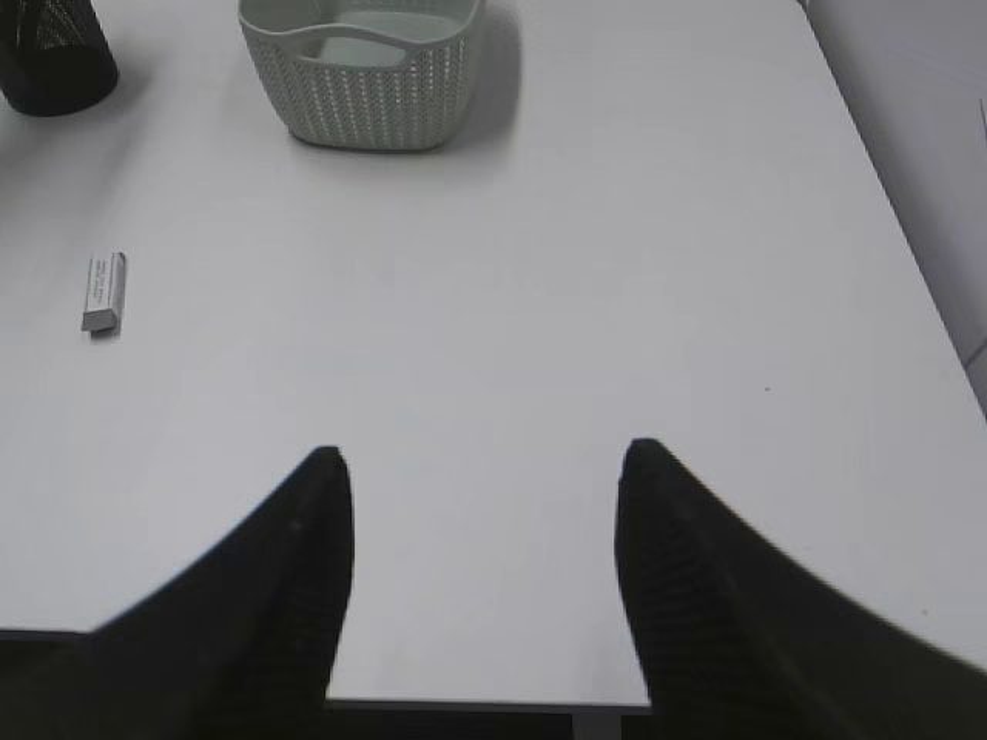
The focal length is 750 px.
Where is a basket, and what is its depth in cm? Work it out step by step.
Location: (363, 68)
Opposite edges: (259, 76), (472, 76)
Apparent span = 472 - 259 = 213 px
Physical span ≈ 13.4 cm
Depth = focal length × physical span / apparent span = 750 × 13.4 / 213 = 47.2 cm
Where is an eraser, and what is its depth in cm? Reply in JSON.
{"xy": [104, 290], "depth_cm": 42.2}
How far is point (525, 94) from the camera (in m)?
0.557
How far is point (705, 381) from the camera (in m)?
0.405
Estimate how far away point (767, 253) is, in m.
0.465
